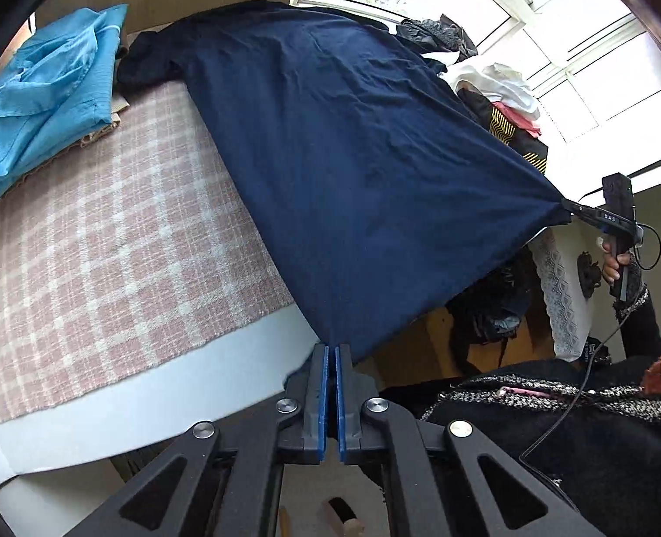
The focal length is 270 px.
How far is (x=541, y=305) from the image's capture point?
3.443ft

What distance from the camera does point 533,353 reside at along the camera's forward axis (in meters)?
1.13

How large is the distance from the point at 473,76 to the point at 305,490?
5.124 feet

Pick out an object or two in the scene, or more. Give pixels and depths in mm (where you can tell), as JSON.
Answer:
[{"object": "checked cloth", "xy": [119, 247], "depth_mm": 209}, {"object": "navy garment", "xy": [359, 160]}, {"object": "blue garment", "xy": [49, 86]}]

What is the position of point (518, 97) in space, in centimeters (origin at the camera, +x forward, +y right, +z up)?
(41.4, 43.5, 41.0)

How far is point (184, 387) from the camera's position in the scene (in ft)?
0.67

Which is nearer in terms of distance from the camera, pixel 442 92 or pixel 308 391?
pixel 308 391

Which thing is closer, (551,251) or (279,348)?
(279,348)

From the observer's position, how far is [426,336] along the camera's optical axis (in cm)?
84.6

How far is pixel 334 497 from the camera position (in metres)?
0.91

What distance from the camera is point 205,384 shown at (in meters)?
0.21

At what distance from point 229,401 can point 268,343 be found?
0.07 metres

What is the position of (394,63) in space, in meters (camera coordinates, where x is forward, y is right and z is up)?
(0.426, 0.131, 0.429)

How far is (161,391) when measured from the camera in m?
0.20

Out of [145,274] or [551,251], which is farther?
[551,251]

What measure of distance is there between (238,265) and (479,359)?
1.03 metres

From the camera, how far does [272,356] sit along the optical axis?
245 mm

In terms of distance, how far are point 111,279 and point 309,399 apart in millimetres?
246
